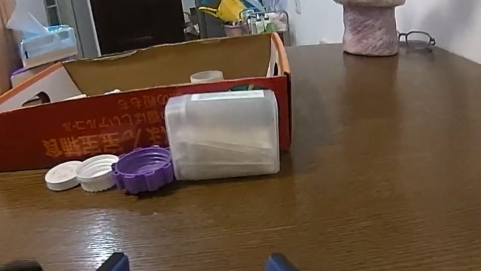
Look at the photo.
The width of the translucent white container @ <218, 134> is 8.3 centimeters.
Taking depth into account, the translucent white container @ <218, 134> and the red cardboard box @ <30, 128> are 19.2 centimeters apart.
